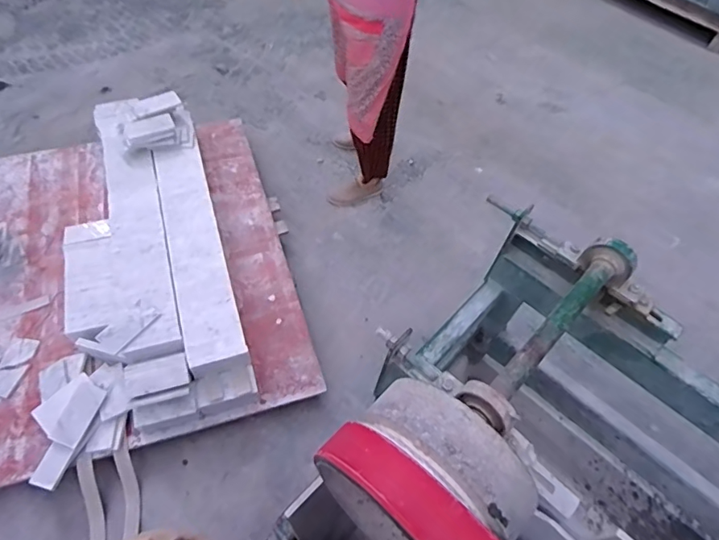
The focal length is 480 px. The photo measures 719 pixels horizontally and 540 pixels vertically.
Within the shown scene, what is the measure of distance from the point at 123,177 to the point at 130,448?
81.4cm

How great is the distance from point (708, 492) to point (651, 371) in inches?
15.98

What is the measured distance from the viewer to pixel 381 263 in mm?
1728

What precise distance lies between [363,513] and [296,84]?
6.477 feet

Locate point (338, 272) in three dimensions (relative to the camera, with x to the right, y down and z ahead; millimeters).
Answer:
(-77, 7, 1674)

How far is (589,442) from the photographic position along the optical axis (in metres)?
1.42

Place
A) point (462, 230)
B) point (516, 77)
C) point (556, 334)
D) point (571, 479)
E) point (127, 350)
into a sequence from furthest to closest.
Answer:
point (516, 77), point (462, 230), point (571, 479), point (127, 350), point (556, 334)

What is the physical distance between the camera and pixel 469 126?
7.042 ft

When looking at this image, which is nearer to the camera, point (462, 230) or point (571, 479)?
point (571, 479)

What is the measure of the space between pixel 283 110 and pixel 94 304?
1.22 meters

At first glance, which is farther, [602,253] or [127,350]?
[127,350]

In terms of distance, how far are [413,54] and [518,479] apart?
2.19m

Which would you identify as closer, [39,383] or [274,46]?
[39,383]

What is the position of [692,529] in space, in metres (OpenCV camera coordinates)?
(0.896, 0.699, 1.353)

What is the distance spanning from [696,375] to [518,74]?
1.85 metres

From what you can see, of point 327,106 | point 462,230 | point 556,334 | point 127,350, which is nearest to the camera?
point 556,334

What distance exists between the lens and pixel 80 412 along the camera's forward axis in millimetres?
1177

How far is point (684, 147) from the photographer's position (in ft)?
7.33

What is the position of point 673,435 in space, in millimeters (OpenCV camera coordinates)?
(915, 484, 1463)

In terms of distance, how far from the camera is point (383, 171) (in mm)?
1733

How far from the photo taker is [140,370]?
1181 millimetres

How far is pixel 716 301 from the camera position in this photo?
1763 millimetres

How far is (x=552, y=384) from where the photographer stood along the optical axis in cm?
128.2
